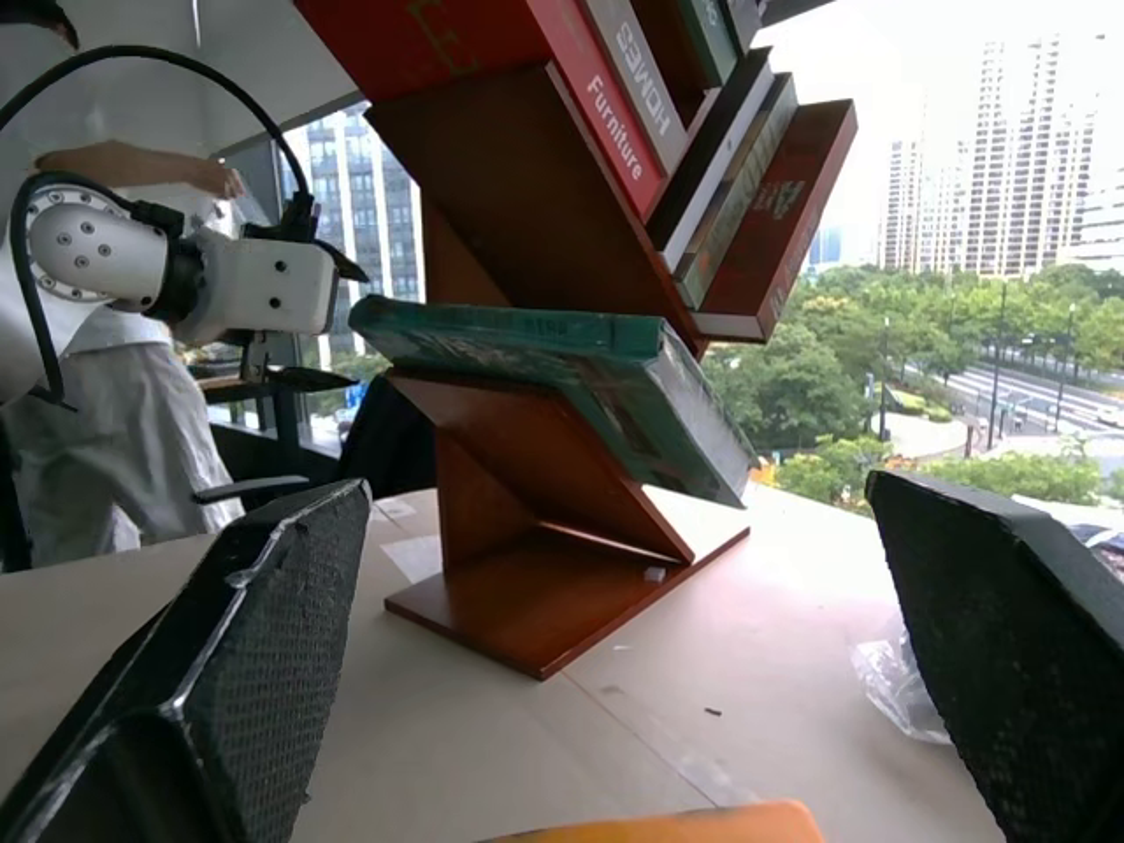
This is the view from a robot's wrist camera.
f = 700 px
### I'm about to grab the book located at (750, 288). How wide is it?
I'd put it at 4.5 centimeters.

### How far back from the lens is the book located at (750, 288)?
It's roughly 44.0 centimeters from the lens.

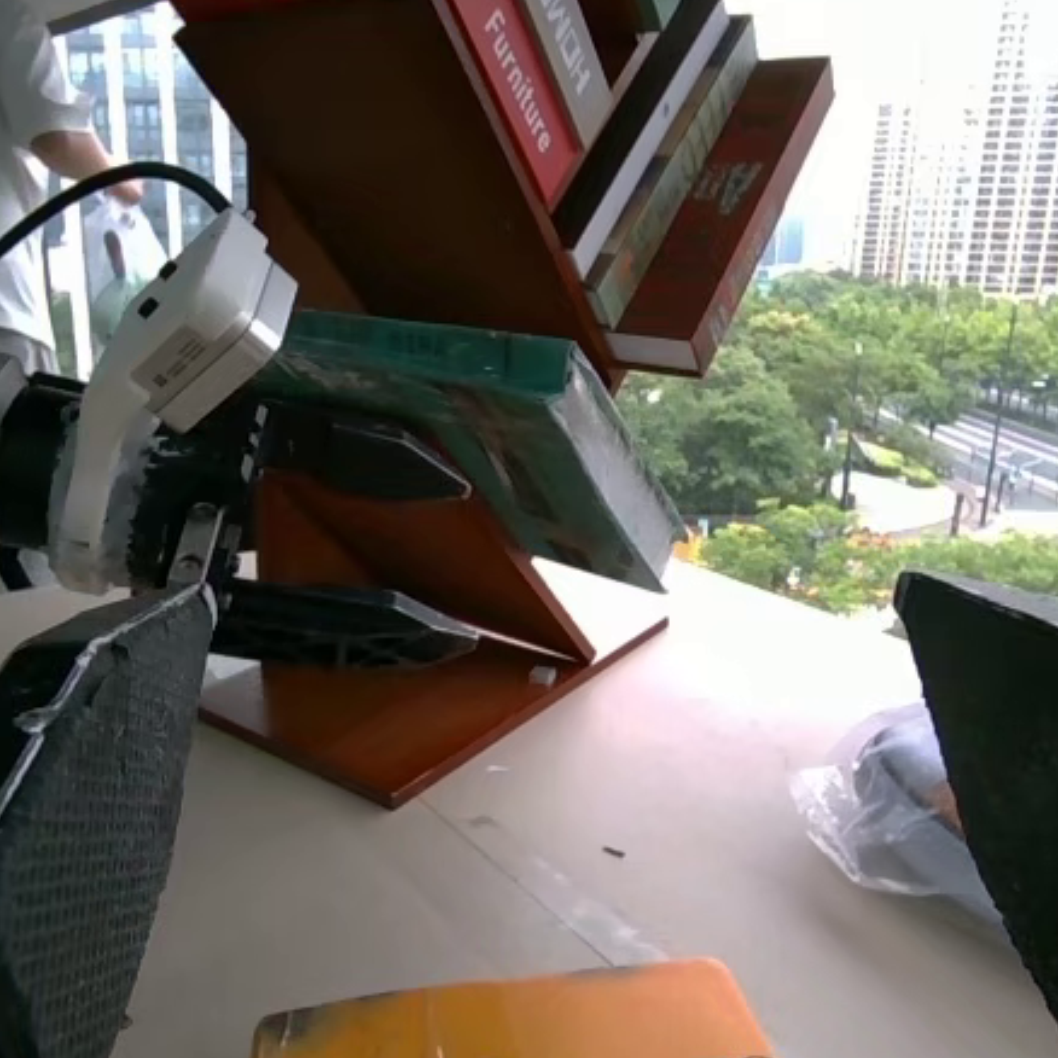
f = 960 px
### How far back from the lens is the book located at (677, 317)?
It's roughly 45.7 centimeters from the lens.

